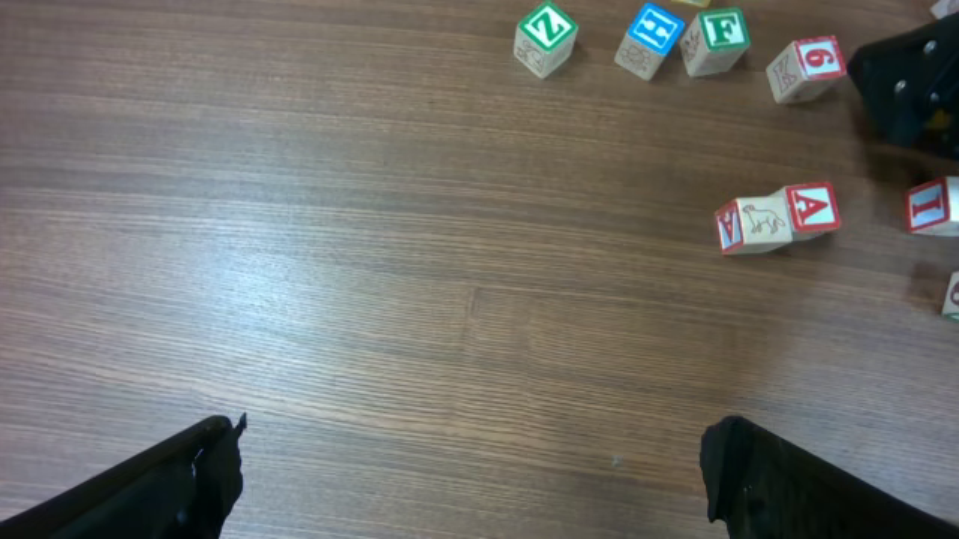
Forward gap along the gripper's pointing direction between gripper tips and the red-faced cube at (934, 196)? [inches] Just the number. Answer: 8.8
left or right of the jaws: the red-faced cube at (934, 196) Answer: right
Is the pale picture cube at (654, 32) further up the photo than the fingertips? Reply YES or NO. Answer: YES
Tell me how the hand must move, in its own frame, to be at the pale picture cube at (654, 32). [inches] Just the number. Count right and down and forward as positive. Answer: 4.5, -2.9, 11.3
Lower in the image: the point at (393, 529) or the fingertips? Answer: the point at (393, 529)
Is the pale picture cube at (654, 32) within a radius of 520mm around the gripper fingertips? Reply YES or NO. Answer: YES
